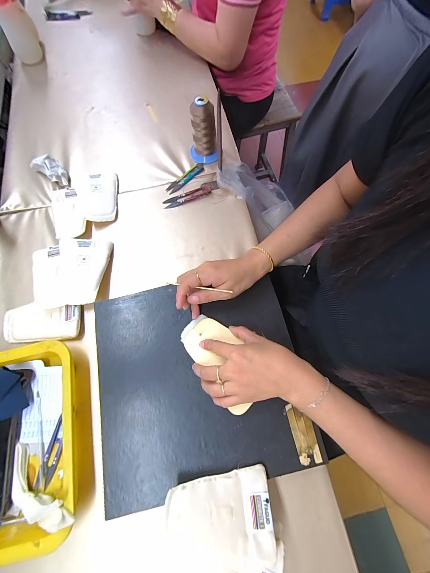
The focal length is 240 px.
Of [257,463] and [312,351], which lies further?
[312,351]

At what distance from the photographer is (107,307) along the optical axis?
39.9cm

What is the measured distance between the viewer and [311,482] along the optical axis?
34.2 centimetres

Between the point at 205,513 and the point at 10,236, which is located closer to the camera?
the point at 205,513

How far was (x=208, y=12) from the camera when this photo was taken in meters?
0.605

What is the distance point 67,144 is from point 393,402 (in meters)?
0.761

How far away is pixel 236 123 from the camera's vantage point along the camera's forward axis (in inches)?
33.37

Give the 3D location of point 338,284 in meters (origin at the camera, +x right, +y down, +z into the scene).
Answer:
(0.128, -0.002, 0.247)

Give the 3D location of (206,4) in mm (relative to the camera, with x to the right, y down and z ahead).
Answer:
(-20, -704, 591)

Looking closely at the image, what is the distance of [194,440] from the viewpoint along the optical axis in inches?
13.18

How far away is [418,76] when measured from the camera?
18.1 cm

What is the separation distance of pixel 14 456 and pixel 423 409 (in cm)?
50.3

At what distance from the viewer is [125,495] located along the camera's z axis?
0.314 m

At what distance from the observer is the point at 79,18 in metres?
0.697

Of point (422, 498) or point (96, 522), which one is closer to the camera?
point (422, 498)

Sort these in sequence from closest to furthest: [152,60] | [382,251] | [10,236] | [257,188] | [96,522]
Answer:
[382,251] → [96,522] → [10,236] → [257,188] → [152,60]

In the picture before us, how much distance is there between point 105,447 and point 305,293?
1.322 ft

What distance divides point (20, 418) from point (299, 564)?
0.439m

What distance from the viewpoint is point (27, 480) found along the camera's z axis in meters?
0.335

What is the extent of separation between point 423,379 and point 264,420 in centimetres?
22.0

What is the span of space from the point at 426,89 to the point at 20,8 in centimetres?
93.5

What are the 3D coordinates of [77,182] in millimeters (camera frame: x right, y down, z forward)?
(-292, -222, 505)

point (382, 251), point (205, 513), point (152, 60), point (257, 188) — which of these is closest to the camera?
point (382, 251)
